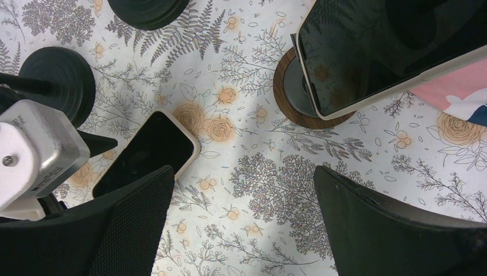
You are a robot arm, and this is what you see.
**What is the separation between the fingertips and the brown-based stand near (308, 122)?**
Roughly 5.2 in.

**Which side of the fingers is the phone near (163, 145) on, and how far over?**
Left by 3.7 in.

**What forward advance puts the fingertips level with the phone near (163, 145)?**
Roughly 3.9 in.

